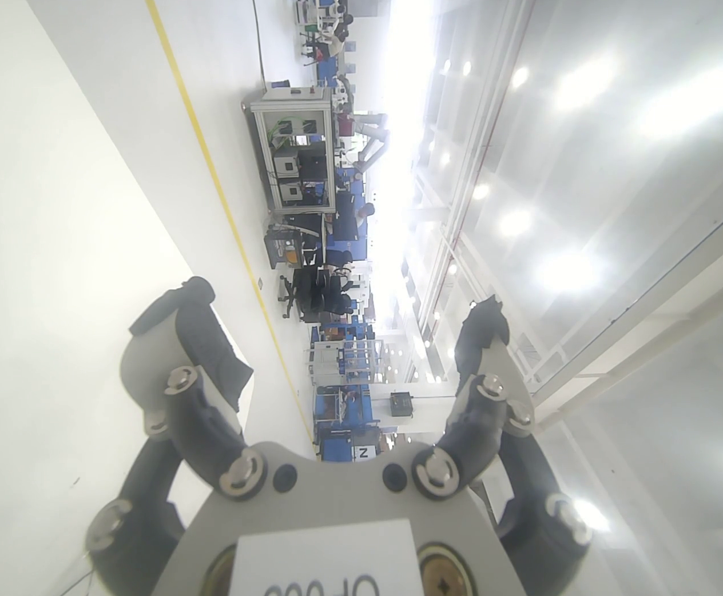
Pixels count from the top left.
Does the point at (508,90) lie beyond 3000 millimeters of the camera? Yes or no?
yes
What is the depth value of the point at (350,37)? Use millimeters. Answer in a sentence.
Measured from the camera, the point at (350,37) is 5059 millimeters away.
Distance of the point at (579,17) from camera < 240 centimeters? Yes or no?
no
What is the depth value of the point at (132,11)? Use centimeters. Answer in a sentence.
The estimated depth of the point at (132,11) from the camera is 125.3 centimeters.
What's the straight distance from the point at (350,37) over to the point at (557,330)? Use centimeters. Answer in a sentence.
A string stretched from the point at (350,37) to the point at (557,330) would measure 671.3 centimeters.
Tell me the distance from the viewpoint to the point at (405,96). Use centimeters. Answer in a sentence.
From the viewpoint of this photo, the point at (405,96) is 594.9 centimeters away.
